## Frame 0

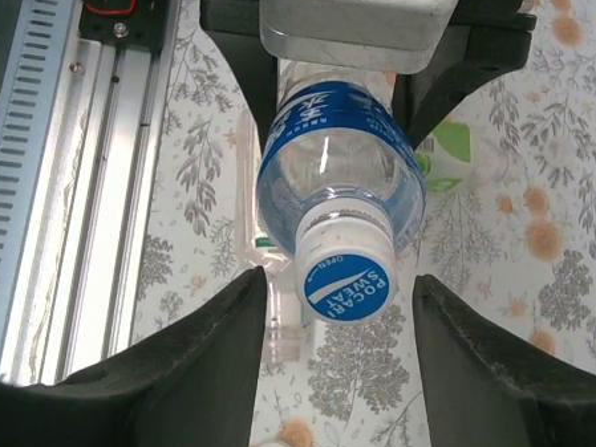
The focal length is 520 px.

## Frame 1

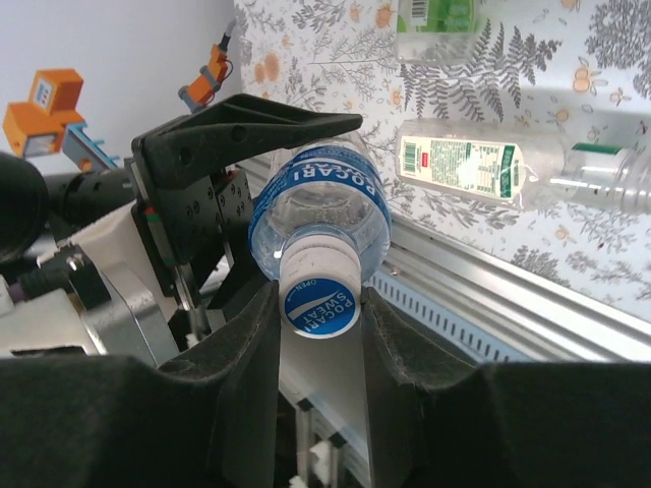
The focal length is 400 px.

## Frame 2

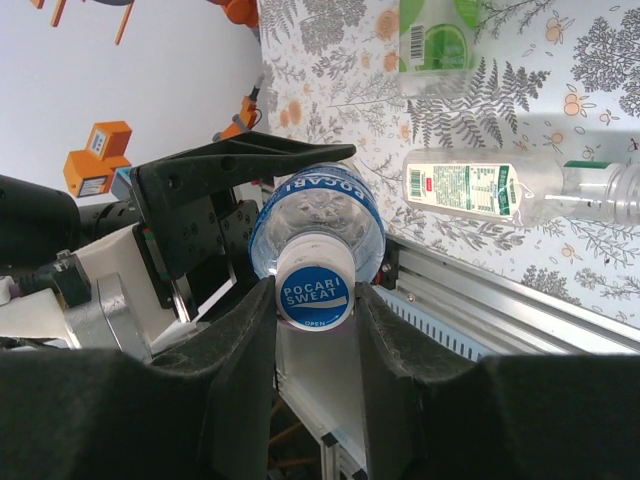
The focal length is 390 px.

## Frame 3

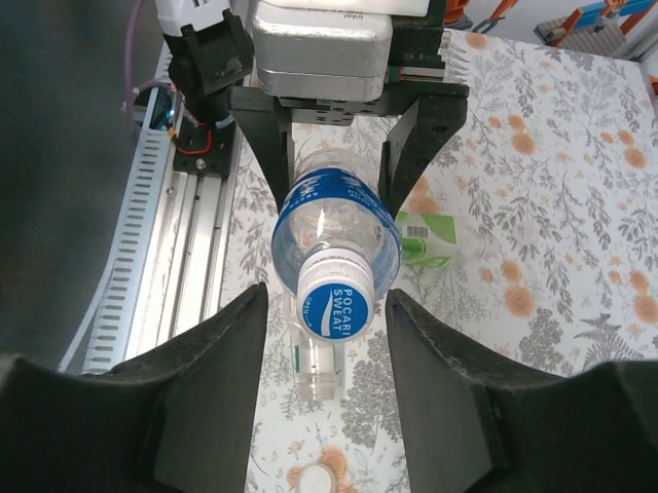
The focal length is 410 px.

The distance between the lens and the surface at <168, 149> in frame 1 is 16.1 centimeters.
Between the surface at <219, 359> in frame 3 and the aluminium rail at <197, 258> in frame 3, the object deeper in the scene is the aluminium rail at <197, 258> in frame 3.
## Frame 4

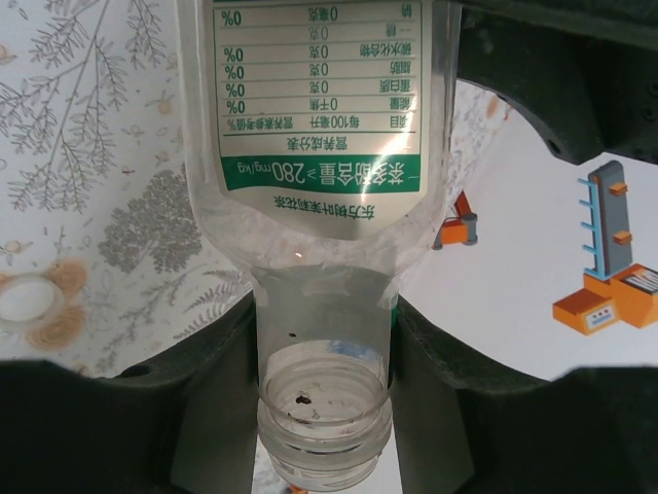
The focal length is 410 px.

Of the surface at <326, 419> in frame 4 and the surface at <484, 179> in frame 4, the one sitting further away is the surface at <484, 179> in frame 4.
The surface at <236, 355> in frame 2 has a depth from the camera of 7.6 centimeters.
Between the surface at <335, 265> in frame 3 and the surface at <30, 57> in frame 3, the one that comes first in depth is the surface at <335, 265> in frame 3.
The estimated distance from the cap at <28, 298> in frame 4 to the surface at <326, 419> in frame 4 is 27.2 centimeters.
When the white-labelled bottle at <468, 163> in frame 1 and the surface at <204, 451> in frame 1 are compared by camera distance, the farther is the white-labelled bottle at <468, 163> in frame 1.
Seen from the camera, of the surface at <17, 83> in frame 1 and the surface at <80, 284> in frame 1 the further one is the surface at <17, 83> in frame 1.
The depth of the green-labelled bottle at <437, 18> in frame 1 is 30.6 centimeters.
